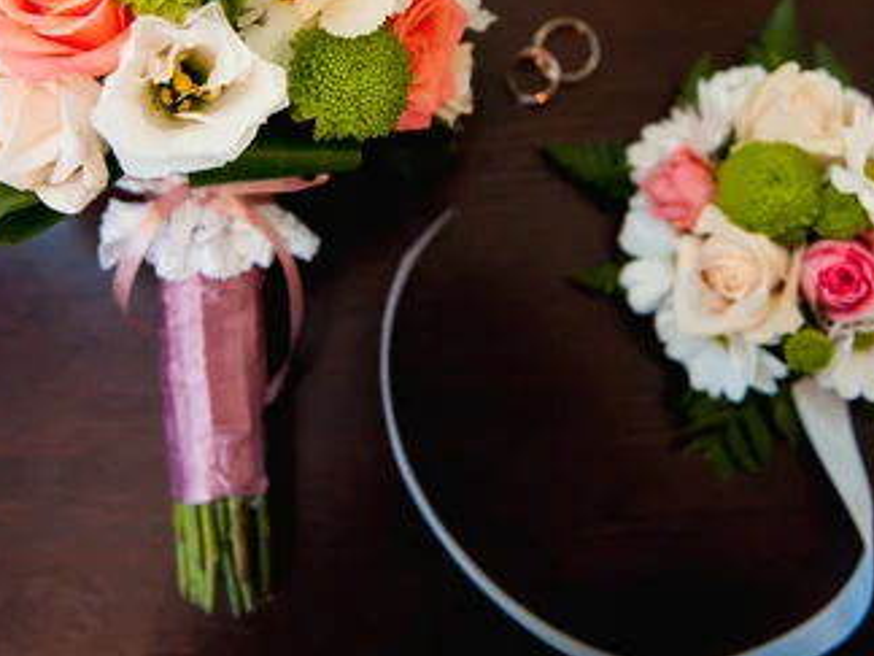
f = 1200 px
the bridal bouquet at 168,52 depth from viewpoint (inches): 13.2
estimated depth of the pink rose at 52,1 (inches): 12.7
the bouquet stem at 217,438 distance to camera (inches): 17.8
the pink rose at 52,1–the bridal bouquet at 168,52 distance (inches): 1.3
